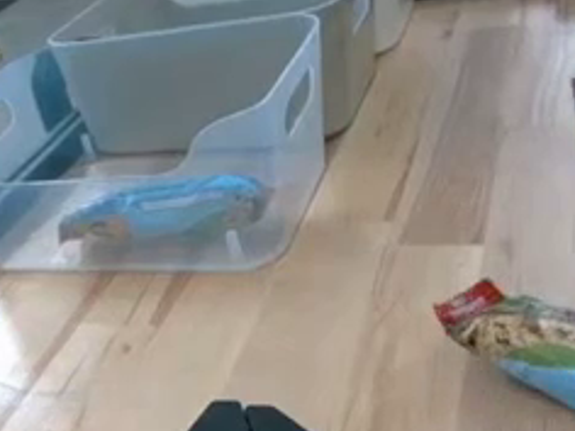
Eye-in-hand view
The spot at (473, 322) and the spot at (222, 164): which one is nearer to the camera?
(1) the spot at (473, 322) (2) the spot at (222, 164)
1
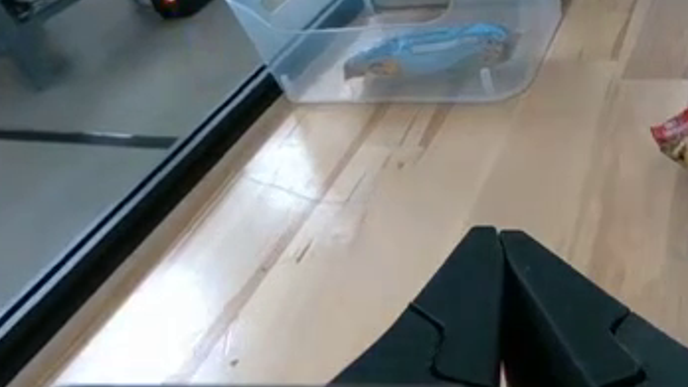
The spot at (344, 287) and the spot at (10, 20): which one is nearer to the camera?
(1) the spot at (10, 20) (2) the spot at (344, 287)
2
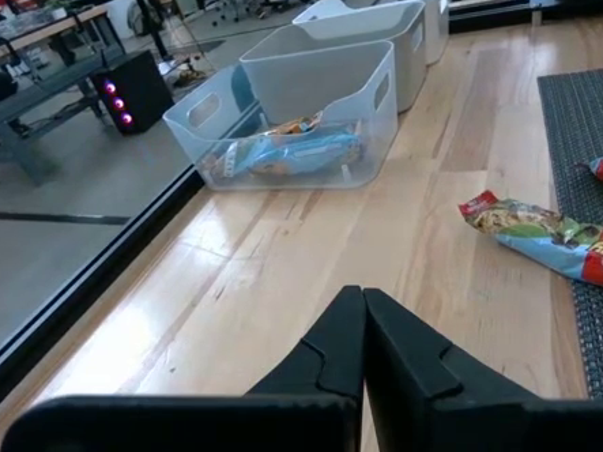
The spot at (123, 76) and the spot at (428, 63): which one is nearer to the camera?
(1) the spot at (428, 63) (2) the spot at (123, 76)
1
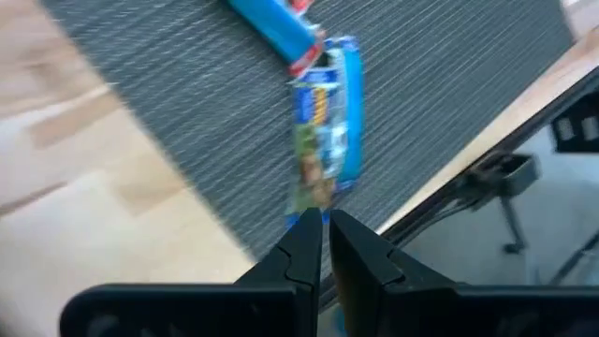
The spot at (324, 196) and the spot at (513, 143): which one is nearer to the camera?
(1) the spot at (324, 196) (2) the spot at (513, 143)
1
